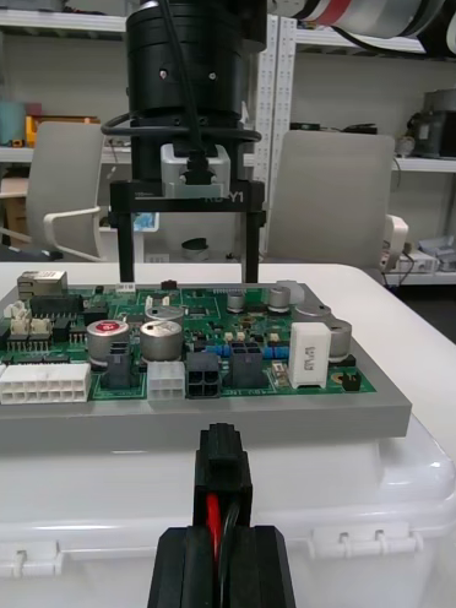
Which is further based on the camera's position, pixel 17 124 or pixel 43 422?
pixel 17 124

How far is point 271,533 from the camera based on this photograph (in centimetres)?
10.2

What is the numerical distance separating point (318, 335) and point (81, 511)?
0.118 metres

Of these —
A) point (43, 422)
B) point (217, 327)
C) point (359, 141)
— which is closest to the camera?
point (43, 422)

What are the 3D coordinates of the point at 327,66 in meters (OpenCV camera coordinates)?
(0.608, -1.442, 2.960)

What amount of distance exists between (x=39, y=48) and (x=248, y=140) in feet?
9.208

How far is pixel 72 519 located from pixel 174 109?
0.274 meters

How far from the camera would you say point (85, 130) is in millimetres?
1829

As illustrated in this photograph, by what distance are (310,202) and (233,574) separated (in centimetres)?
195.2

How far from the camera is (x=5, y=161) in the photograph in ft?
7.876

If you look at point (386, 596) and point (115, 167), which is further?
point (115, 167)

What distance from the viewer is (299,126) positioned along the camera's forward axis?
283.2 centimetres

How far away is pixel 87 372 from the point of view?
0.190 m

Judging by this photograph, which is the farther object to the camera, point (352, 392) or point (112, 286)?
point (112, 286)

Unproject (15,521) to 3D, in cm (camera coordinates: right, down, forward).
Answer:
(-8.4, 8.6, 18.6)

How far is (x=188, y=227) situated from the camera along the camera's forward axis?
115.36 inches

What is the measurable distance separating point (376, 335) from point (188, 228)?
238.1cm

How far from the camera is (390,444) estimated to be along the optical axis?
0.210 meters

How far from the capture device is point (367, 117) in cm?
309.8

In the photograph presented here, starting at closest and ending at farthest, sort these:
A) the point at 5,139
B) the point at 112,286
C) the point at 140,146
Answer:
the point at 112,286
the point at 140,146
the point at 5,139

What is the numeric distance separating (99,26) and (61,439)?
2549 millimetres

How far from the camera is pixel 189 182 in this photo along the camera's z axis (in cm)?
32.0

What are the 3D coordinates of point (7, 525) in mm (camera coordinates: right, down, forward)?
(-87, 88, 186)
